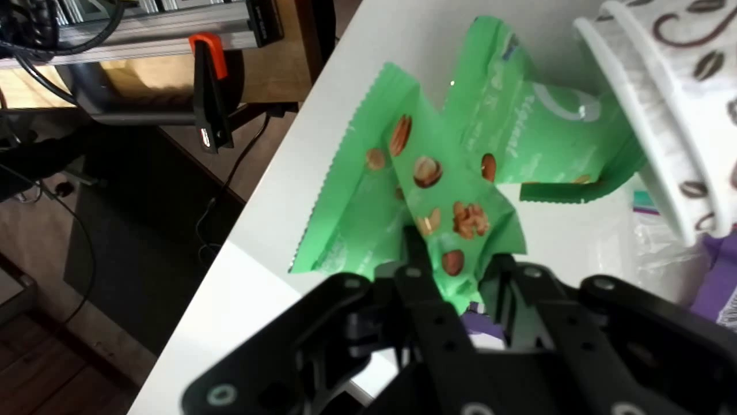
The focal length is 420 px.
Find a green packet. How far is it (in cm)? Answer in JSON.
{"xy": [543, 131], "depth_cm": 17.3}
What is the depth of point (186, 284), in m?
2.105
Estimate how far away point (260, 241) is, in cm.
33.9
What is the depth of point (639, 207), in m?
0.208
